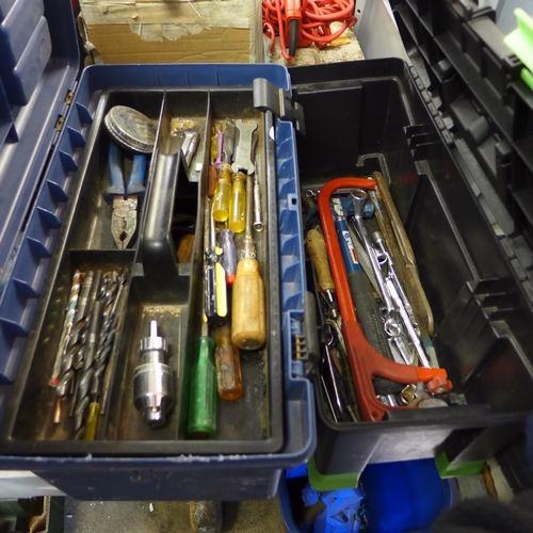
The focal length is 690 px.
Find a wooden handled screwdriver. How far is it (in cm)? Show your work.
Location: (248, 290)
Edge pixels: (248, 179), (248, 348)
Size in pixels = 348 - 179 = 169 px
Physical size ~ 16.2 cm
Depth = focal length * physical size / size in pixels = 690 * 16.2 / 169 = 66.1 cm
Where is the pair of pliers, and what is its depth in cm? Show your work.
Location: (124, 195)
Edge pixels: (122, 149), (123, 248)
Size in pixels = sqrt((123 - 122)**2 + (248 - 149)**2) = 99 px
Physical size ~ 11.3 cm
Depth = focal length * physical size / size in pixels = 690 * 11.3 / 99 = 78.8 cm
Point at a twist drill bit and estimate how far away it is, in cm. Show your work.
Location: (74, 346)
Edge pixels: (57, 423), (91, 271)
Size in pixels = sqrt((91 - 57)**2 + (423 - 271)**2) = 156 px
Physical size ~ 15.2 cm
Depth = focal length * physical size / size in pixels = 690 * 15.2 / 156 = 67.2 cm
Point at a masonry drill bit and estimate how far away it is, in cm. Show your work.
Location: (105, 352)
Edge pixels: (85, 439), (122, 271)
Size in pixels = sqrt((122 - 85)**2 + (439 - 271)**2) = 172 px
Physical size ~ 17.0 cm
Depth = focal length * physical size / size in pixels = 690 * 17.0 / 172 = 68.2 cm
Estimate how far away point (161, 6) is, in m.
0.884
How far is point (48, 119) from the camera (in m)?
0.789
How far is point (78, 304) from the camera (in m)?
0.699
